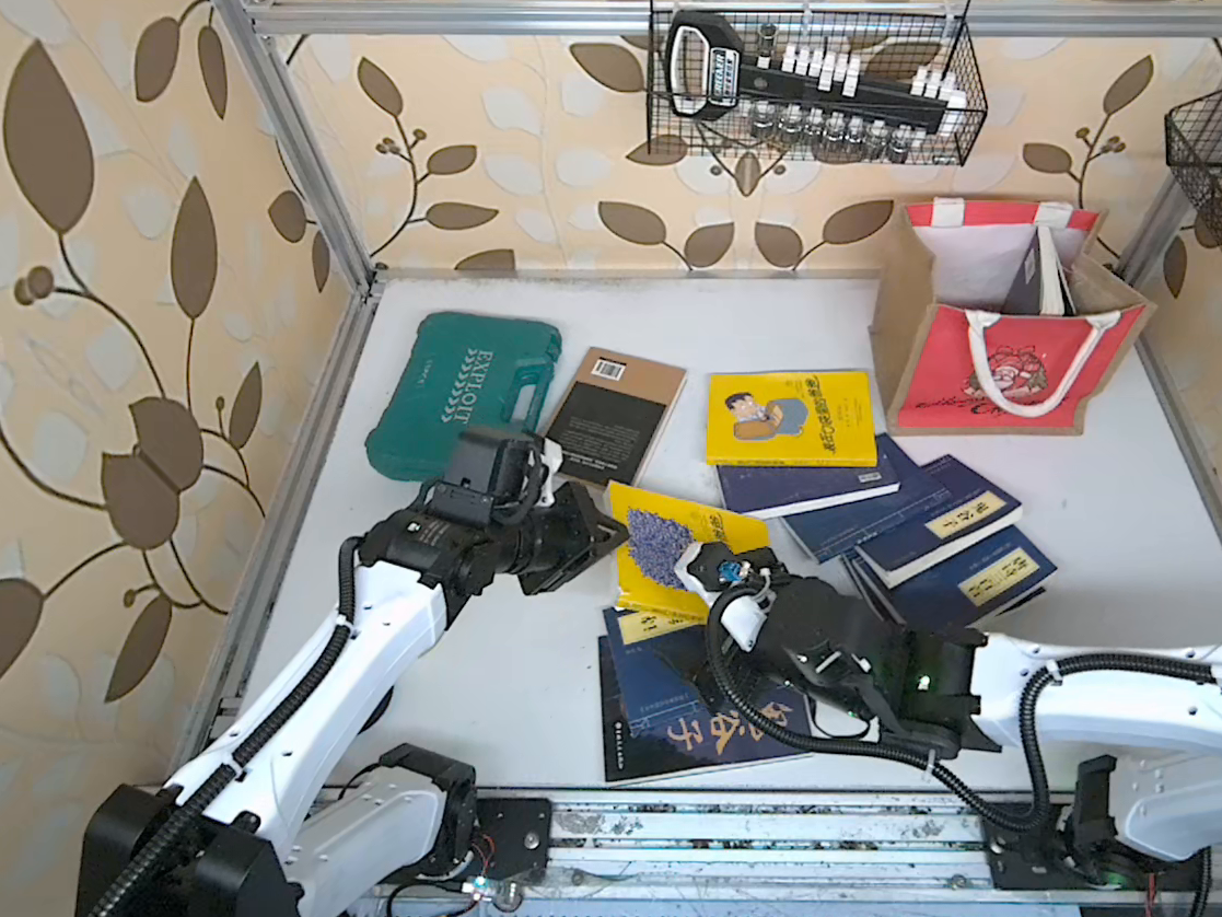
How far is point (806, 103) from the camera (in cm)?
87.2
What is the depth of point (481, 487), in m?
0.626
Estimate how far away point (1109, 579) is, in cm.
89.9
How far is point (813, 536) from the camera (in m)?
0.916
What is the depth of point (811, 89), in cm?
84.4
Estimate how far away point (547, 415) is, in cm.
105.5
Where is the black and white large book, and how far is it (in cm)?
(1045, 287), 92.3 cm
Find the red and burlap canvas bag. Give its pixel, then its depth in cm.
(1002, 316), 86.2 cm
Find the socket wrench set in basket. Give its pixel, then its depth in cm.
(798, 102), 87.7 cm
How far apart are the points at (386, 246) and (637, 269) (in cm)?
38.3
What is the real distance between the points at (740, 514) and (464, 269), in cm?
61.0
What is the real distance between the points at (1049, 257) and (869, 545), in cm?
40.0
